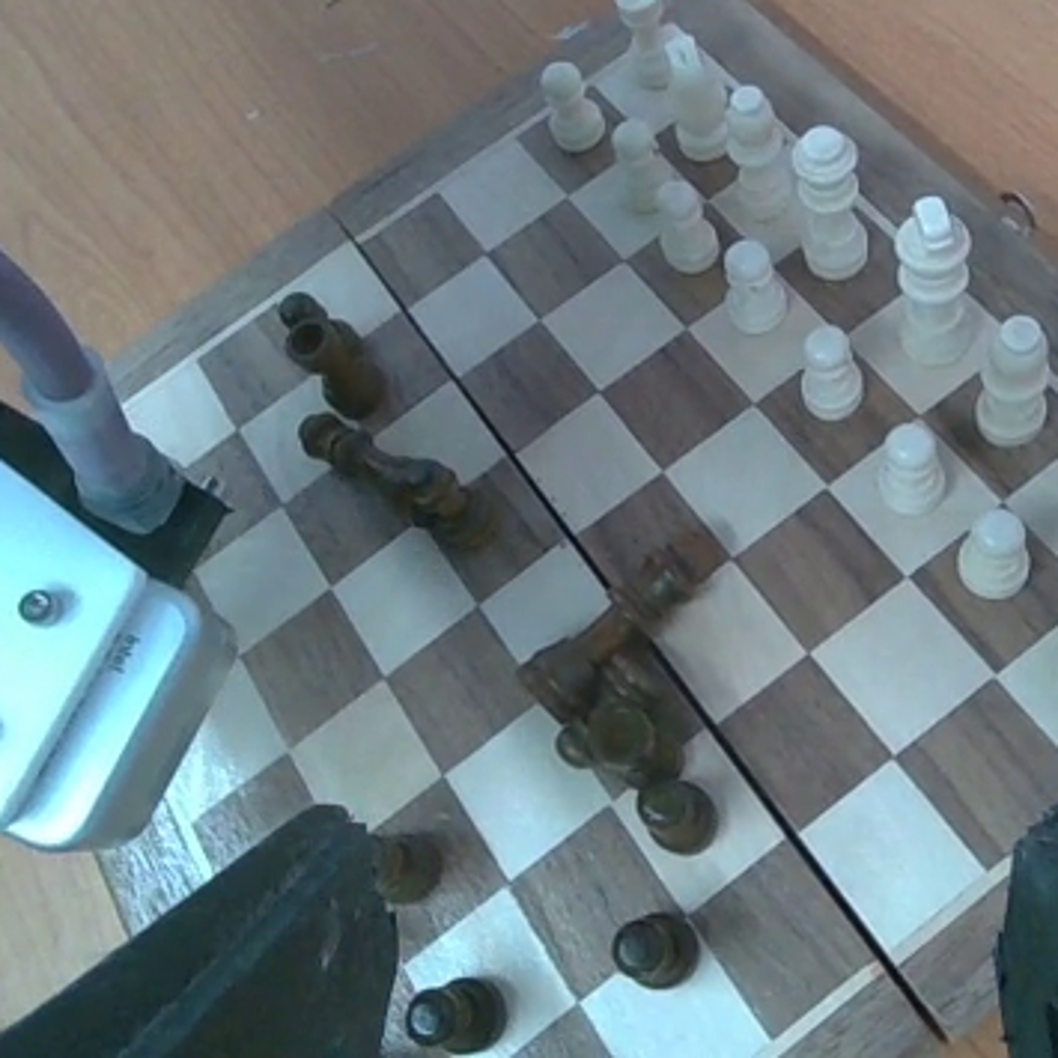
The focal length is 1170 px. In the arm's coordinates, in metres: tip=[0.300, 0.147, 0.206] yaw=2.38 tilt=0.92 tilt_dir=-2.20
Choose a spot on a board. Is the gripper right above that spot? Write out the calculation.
Board: pixel (886, 731)
Going straight down, the gripper lands at: (832, 970)
Offset right in the image ≈ 0.015 m
Offset up in the image ≈ 0.051 m
Image right, in the arm's axes = (cos(yaw), sin(yaw)) = (cos(2.38), sin(2.38)) = (-0.724, 0.690)
Image up, in the arm's axes = (-sin(yaw), cos(yaw)) = (-0.690, -0.724)
Move = offset right × image right + offset up × image up = 0.015 × (-0.724, 0.690) + 0.051 × (-0.690, -0.724) = (-0.046, -0.027) m
New position = tip + move = (0.300, 0.147) + (-0.046, -0.027) = (0.254, 0.120) m
Length of the move = √((-0.046)² + (-0.027)²) = 0.053 m
Lined up (within 0.02 m)? 0.053 ≥ 0.02, so no
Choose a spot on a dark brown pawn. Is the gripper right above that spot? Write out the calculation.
Dark brown pawn: pixel (454, 1020)
Going straight down, the gripper lands at: (832, 970)
Offset right in the image ≈ -0.075 m
Offset up in the image ≈ -0.010 m
Image right, in the arm's axes = (cos(yaw), sin(yaw)) = (cos(2.38), sin(2.38)) = (-0.724, 0.690)
Image up, in the arm's axes = (-sin(yaw), cos(yaw)) = (-0.690, -0.724)
Move = offset right × image right + offset up × image up = -0.075 × (-0.724, 0.690) + (-0.010) × (-0.690, -0.724) = (0.061, -0.045) m
New position = tip + move = (0.300, 0.147) + (0.061, -0.045) = (0.361, 0.102) m
Length of the move = √(0.061² + (-0.045)²) = 0.076 m
Lined up (within 0.02 m)? 0.076 ≥ 0.02, so no
